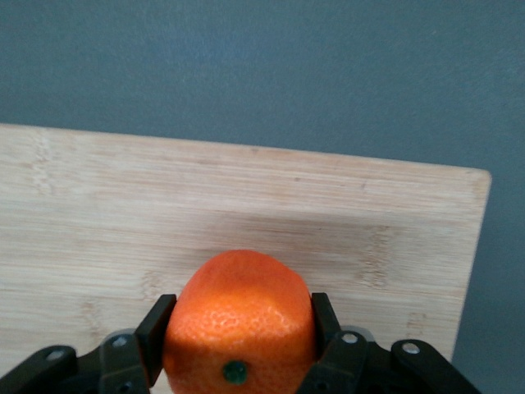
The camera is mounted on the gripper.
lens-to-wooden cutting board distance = 17.3 centimetres
